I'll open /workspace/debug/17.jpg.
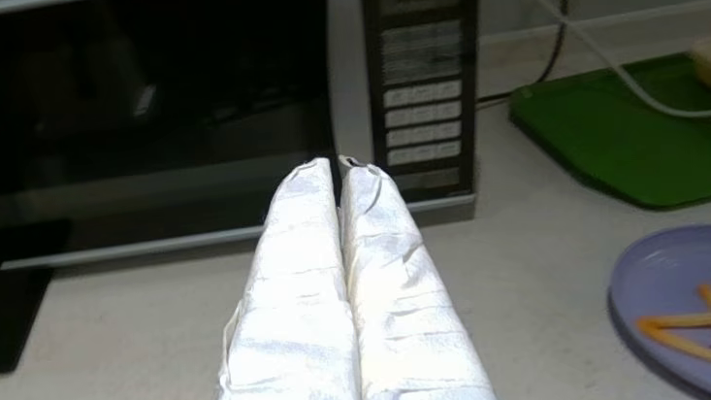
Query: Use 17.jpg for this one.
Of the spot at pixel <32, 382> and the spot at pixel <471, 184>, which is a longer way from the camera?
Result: the spot at pixel <471, 184>
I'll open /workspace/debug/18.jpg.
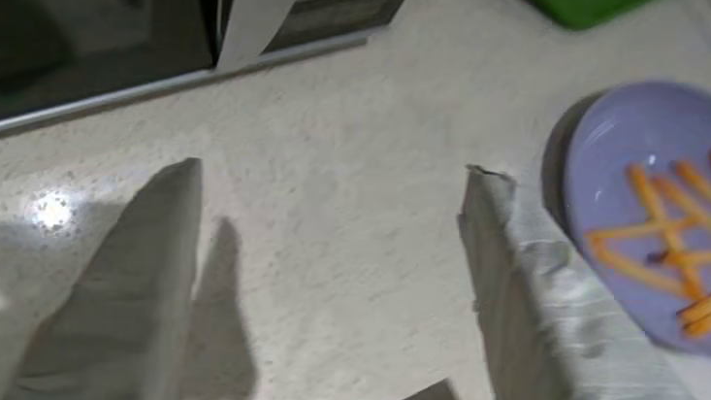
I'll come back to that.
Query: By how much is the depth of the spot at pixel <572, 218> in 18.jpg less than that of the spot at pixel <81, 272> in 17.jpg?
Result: 0.192 m
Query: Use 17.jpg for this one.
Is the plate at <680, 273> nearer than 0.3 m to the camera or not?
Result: no
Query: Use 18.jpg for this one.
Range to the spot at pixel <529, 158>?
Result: around 0.441 m
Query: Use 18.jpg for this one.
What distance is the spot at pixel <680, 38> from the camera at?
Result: around 0.525 m
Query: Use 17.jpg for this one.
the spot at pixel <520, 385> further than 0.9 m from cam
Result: no
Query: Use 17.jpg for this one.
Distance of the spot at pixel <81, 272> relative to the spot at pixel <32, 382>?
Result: around 0.142 m
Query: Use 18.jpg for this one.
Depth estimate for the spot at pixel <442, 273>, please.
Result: around 0.391 m
